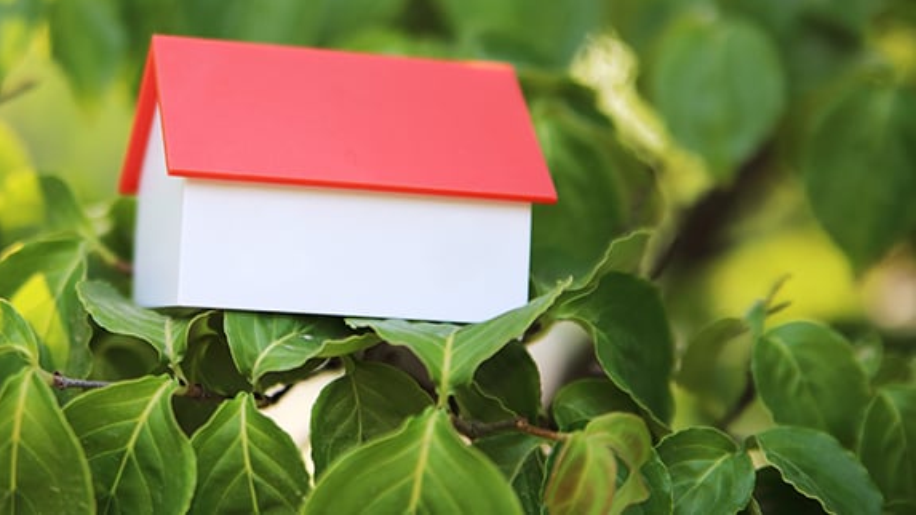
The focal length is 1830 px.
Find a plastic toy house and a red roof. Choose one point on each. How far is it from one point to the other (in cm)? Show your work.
Plastic toy house: at (331, 183), depth ~ 43.2 cm
Red roof: at (338, 122), depth ~ 44.8 cm
Gap across the image ~ 1.5 cm
Depth gap = 44.8 - 43.2 = 1.6 cm
Total distance = sqrt(gap across the image**2 + depth gap**2) = sqrt(1.5**2 + 1.6**2) = 2.2 cm
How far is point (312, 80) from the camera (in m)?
0.458
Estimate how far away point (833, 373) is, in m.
0.469
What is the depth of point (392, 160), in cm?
44.2
